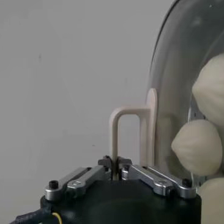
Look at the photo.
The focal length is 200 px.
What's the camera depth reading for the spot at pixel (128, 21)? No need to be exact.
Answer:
Approximately 51 centimetres
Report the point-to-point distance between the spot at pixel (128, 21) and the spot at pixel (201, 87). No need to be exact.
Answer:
Approximately 35 centimetres
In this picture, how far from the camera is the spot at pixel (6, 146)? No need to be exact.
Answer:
Approximately 51 centimetres
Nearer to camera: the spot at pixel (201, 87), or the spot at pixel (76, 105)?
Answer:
The spot at pixel (201, 87)
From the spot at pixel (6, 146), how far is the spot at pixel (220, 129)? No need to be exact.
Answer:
Approximately 49 centimetres
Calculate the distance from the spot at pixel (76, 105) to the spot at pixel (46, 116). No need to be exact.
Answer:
Approximately 8 centimetres
